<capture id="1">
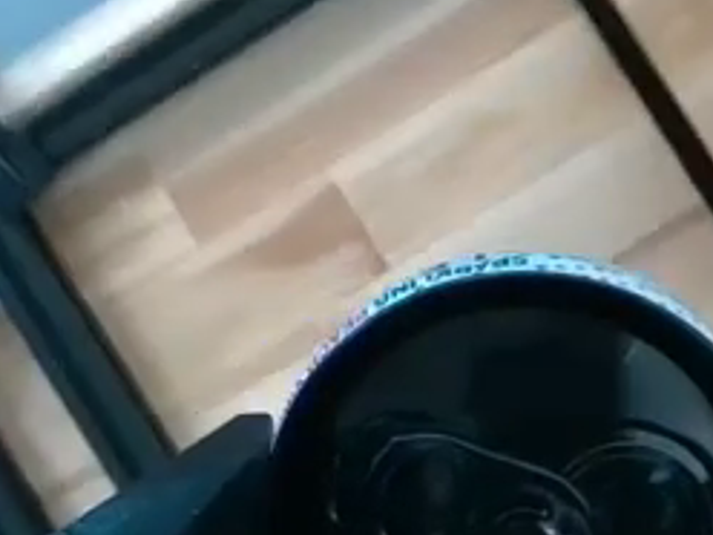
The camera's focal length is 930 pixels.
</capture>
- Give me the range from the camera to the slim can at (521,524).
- 9.2 centimeters
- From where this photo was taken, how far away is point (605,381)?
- 9.3 centimeters
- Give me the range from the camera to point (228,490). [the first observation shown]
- 8.6 centimeters
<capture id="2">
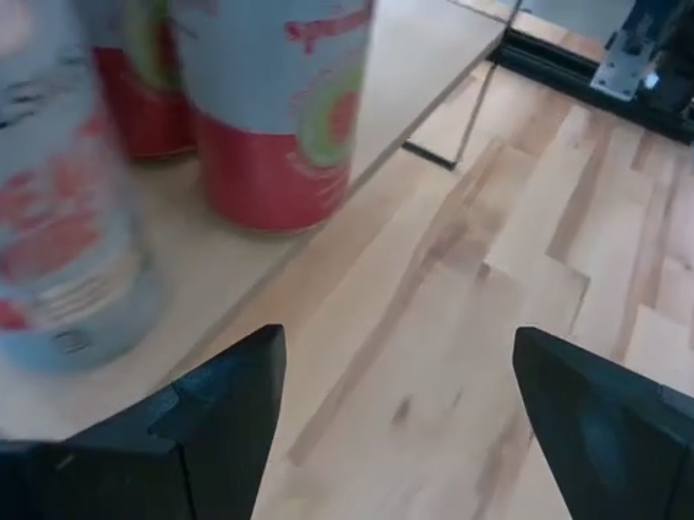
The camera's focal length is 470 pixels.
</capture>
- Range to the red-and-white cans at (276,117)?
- 15.0 centimeters
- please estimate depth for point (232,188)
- 18.0 centimeters
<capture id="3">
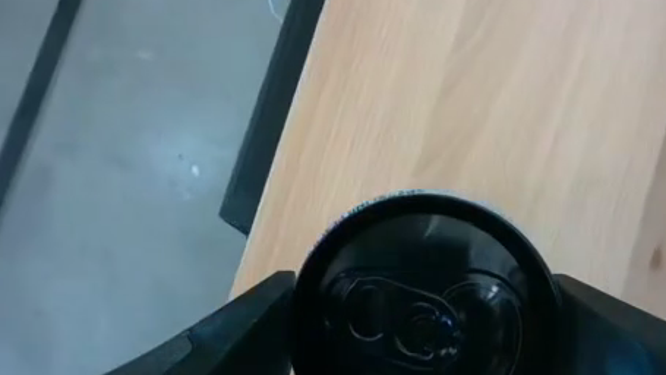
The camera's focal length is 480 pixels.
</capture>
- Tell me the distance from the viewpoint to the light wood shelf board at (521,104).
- 24.3 centimeters
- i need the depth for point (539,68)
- 24.4 centimeters
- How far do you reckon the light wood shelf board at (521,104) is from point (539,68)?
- 2.2 centimeters
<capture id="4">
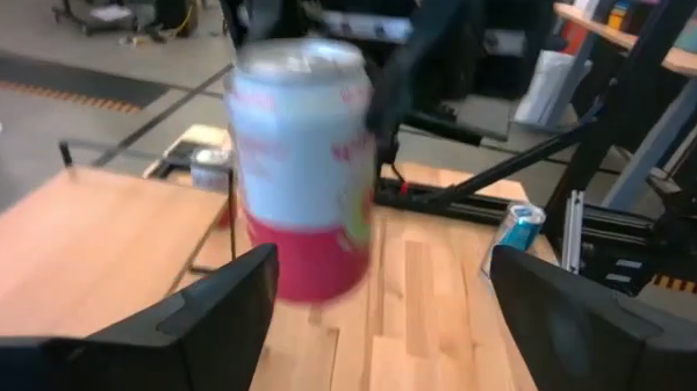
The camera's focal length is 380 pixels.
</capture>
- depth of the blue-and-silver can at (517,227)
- 52.6 centimeters
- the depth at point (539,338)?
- 8.4 centimeters
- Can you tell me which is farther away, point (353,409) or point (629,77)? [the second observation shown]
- point (629,77)
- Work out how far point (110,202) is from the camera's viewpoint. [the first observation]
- 35.8 centimeters
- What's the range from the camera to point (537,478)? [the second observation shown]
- 29.5 centimeters
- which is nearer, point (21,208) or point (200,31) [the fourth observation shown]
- point (21,208)
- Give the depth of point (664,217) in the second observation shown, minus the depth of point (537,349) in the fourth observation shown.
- 38.1 centimeters
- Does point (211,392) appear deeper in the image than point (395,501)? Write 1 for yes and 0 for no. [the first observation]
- 1
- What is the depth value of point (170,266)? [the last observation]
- 35.2 centimeters
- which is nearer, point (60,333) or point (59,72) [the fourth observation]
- point (60,333)
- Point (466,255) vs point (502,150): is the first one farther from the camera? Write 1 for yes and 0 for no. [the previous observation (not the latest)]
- 0
